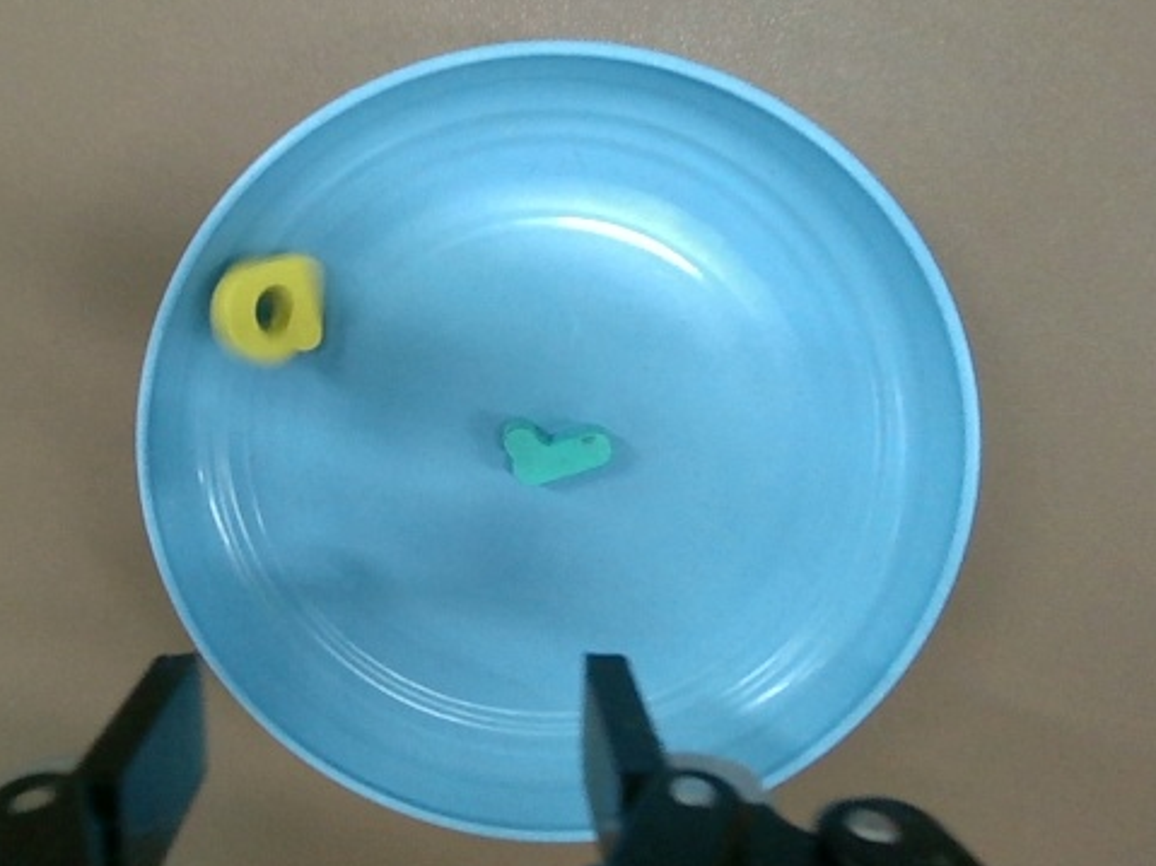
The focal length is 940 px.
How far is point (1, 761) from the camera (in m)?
0.280
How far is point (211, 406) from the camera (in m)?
0.234
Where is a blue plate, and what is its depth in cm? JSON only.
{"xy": [568, 235], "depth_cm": 23.0}
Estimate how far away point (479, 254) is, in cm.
23.2
